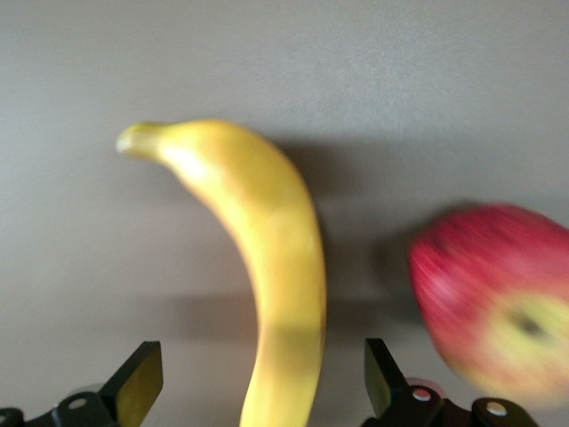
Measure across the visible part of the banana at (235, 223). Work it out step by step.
True size ≈ 13.6 cm
Edge pixels: (191, 122), (313, 398)
Size in the image = √((313 − 191)² + (398 − 122)²) = 302 px
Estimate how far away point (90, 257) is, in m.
0.187
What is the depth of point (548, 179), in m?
0.156
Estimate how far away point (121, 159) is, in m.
0.172
